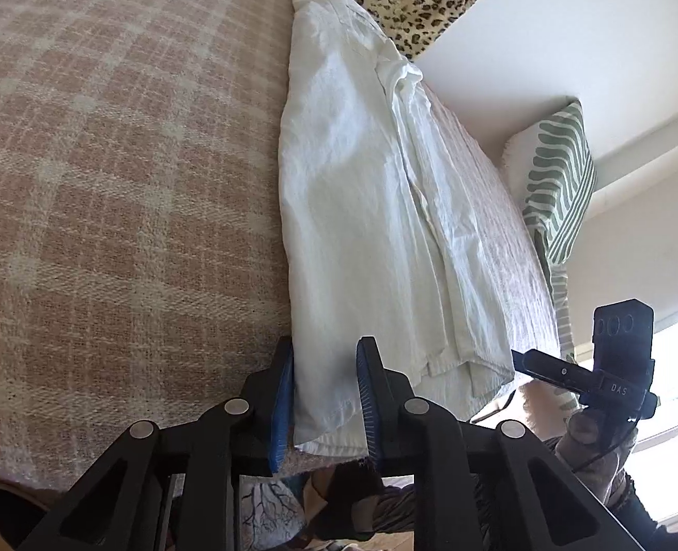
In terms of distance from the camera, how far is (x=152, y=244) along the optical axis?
9.8 cm

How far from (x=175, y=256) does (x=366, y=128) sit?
0.558 feet

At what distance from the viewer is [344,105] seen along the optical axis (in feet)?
0.685

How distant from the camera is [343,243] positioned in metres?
0.162

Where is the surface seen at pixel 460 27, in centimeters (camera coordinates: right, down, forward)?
(28.2, -56.1, 52.2)

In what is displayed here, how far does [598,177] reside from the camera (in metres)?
1.029

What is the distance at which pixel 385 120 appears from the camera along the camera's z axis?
0.243m

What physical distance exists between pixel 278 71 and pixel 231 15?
0.078 metres

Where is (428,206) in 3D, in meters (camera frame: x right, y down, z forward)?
(0.072, -0.055, 0.245)

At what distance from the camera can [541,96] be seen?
0.706 m

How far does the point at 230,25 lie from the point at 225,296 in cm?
21.5

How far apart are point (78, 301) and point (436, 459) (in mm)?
108

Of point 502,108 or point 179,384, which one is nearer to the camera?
point 179,384

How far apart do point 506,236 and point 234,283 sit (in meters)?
0.519

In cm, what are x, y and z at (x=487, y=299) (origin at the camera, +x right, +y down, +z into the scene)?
(12.8, 2.1, 25.3)

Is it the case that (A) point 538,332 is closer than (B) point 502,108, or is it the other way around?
(A) point 538,332

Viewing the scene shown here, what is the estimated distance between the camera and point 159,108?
0.116 metres

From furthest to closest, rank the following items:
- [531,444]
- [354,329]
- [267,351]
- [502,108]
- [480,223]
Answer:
[502,108] > [480,223] > [354,329] > [267,351] > [531,444]

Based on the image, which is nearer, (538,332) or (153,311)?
(153,311)

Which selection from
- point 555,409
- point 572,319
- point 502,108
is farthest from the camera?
point 572,319

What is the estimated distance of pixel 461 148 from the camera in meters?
0.507

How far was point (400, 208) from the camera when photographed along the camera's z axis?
21.1 centimetres
